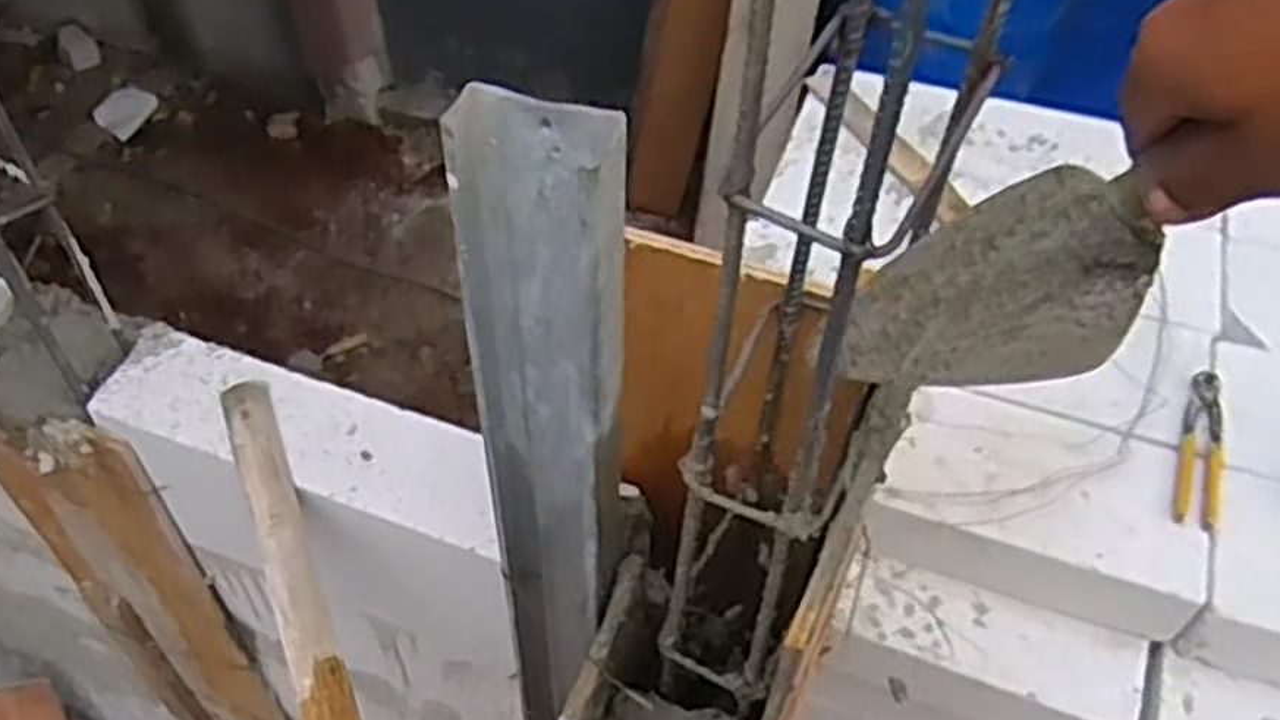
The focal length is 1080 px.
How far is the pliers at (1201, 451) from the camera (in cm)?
120.8
